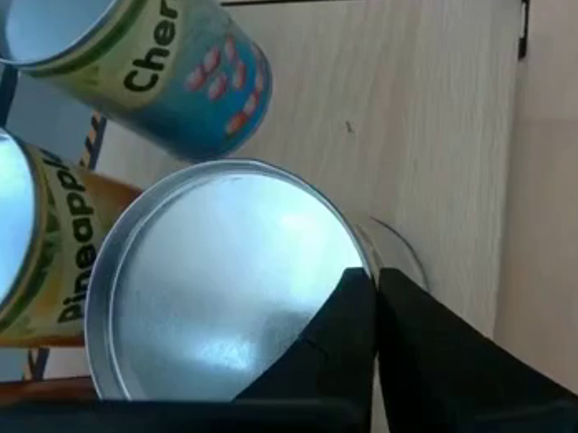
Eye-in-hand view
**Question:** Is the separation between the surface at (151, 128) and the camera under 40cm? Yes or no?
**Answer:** yes

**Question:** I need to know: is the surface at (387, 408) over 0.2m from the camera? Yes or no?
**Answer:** no

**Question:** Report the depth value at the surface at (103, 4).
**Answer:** 16.2cm

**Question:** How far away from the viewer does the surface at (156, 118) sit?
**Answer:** 20.3cm

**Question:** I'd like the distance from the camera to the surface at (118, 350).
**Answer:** 13.4cm

